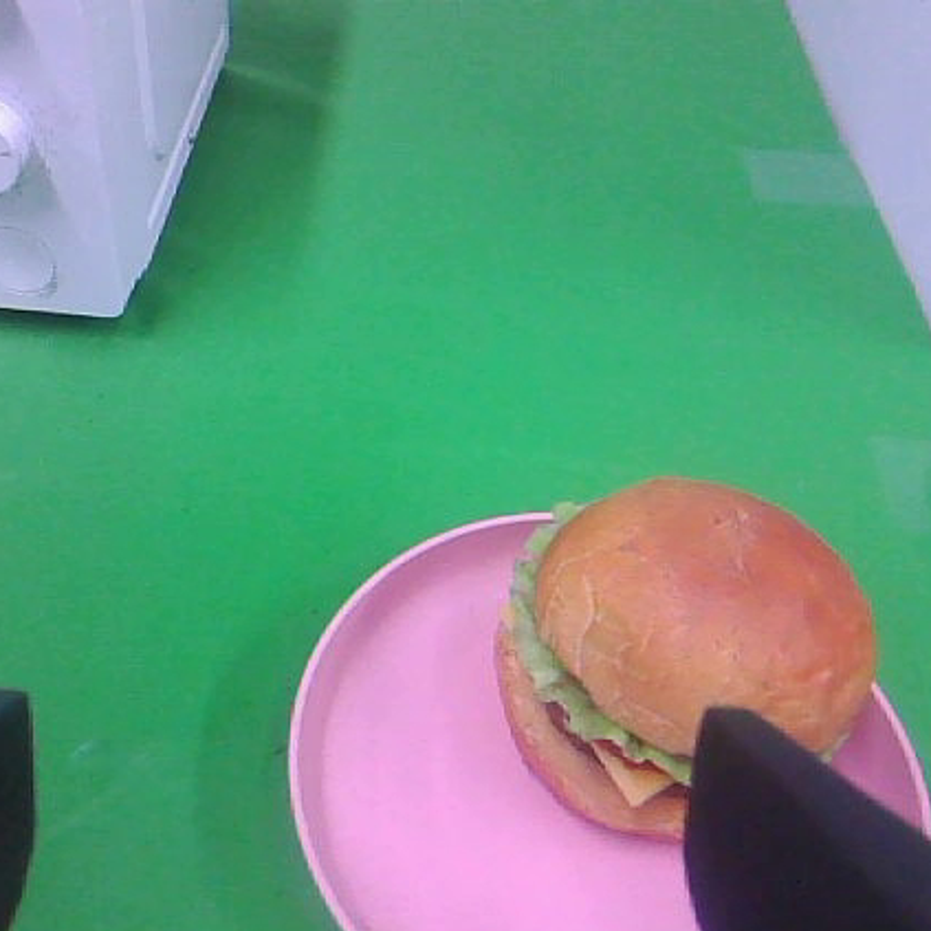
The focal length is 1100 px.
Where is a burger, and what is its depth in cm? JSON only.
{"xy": [689, 645], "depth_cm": 31.1}
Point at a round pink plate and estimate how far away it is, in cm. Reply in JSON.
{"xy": [419, 837], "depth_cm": 36.8}
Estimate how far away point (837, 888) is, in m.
0.10
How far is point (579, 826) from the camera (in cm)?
37.4
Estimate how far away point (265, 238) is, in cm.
58.6
